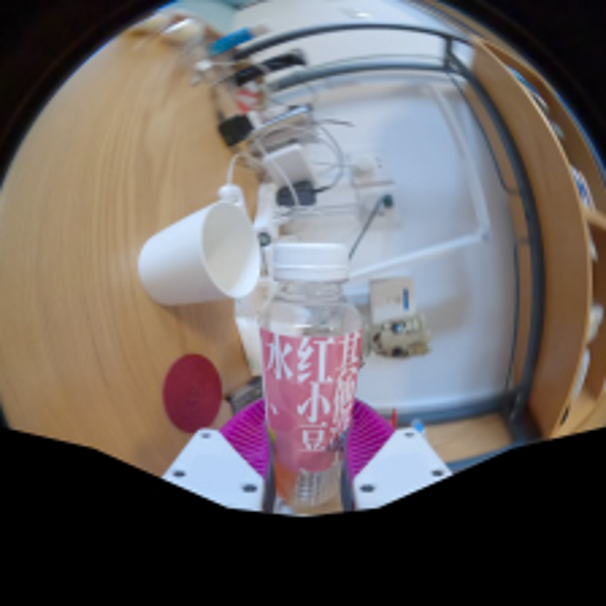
Prompt: Which is the far one, the point at (117, 380) or the point at (363, 247)?
Response: The point at (363, 247).

Prompt: Give the 3D distance separating the point at (225, 336) and the point at (431, 393).
Response: About 18 inches.

Prompt: From where this photo was taken, how far away is the point at (225, 336)?
Response: About 11 inches.

